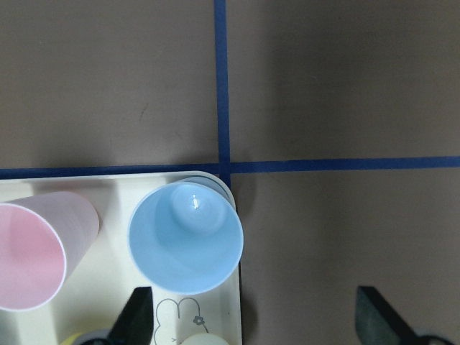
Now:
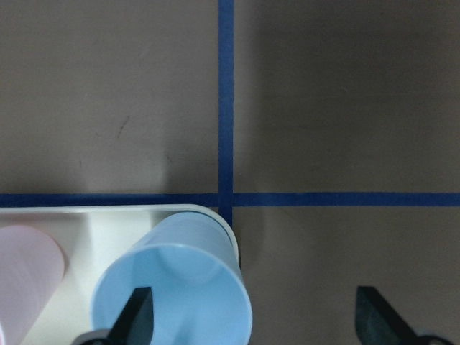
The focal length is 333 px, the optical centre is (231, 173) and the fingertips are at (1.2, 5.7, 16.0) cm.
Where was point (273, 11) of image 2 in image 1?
[256, 19]
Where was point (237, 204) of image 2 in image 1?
[234, 171]
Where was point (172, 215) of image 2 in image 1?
[183, 180]
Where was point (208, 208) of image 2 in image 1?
[211, 174]
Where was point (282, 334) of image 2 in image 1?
[274, 279]
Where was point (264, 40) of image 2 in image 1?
[250, 41]
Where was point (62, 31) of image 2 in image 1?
[96, 39]
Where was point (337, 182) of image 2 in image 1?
[312, 151]
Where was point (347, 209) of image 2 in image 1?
[321, 173]
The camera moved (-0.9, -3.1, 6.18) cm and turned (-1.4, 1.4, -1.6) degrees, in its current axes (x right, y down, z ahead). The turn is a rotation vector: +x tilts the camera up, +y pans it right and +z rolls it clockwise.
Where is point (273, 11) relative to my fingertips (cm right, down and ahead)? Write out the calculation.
Same point in image 1: (256, 19)
Lens distortion: small
Without the rotation = (256, 19) rotated by (1.4, -1.4, 1.6) degrees = (253, 10)
Disparity in x = 253 - 273 = -20 px
Pixels from centre = 253 - 231 = 22 px
Depth = (focal length * move right - pixels from centre * move ahead) / disparity = (333 * (-0.9) - 22 * 6.18) / (-20) = (-299.7 - 135.96) / (-20) = -435.66 / (-20) = 21.8 cm
Right of the camera = (x - centre x) * depth / focal length = (273 - 231) * 21.8 / 333 = 2.7 cm
Down from the camera = (y - centre y) * depth / focal length = (11 - 173) * 21.8 / 333 = -10.6 cm
Offset = (right, down, depth) - fingertips = (2.7, -10.6, 21.8) - (1.2, 5.7, 16.0) = (1.5, -16.3, 5.8) cm
Between the fingers? no
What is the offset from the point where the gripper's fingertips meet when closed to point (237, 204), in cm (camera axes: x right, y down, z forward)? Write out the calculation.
Same point in image 1: (234, 171)
Lens distortion: small
Without the rotation = (234, 171) rotated by (1.4, -1.4, 1.6) degrees = (226, 163)
Disparity in y = 163 - 204 = -41 px
Pixels from centre = 163 - 173 = -10 px
Depth = (focal length * move down - pixels from centre * move ahead) / disparity = (333 * (-3.1) - (-10) * 6.18) / (-41) = (-1032.3 - (-61.8)) / (-41) = -970.5 / (-41) = 23.7 cm
Right of the camera = (x - centre x) * depth / focal length = (237 - 231) * 23.7 / 333 = 0.4 cm
Down from the camera = (y - centre y) * depth / focal length = (204 - 173) * 23.7 / 333 = 2.2 cm
Offset = (right, down, depth) - fingertips = (0.4, 2.2, 23.7) - (1.2, 5.7, 16.0) = (-0.8, -3.5, 7.7) cm
Between the fingers? no
